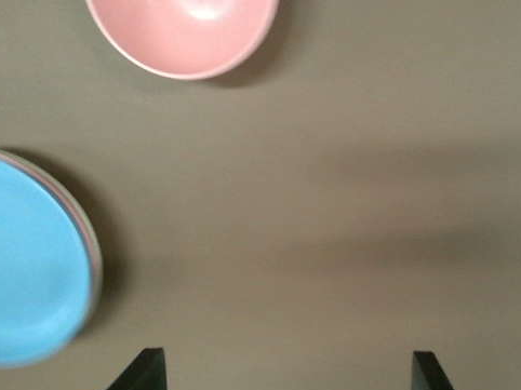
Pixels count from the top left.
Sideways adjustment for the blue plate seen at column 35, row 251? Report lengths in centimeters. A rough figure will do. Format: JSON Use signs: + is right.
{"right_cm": -26}
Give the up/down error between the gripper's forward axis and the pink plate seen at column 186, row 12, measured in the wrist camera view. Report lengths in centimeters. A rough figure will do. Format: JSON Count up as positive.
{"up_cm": 20}
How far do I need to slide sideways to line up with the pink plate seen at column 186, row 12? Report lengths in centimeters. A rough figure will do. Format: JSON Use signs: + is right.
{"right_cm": -10}
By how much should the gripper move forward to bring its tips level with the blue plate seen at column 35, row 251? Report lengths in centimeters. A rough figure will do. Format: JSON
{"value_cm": 23}
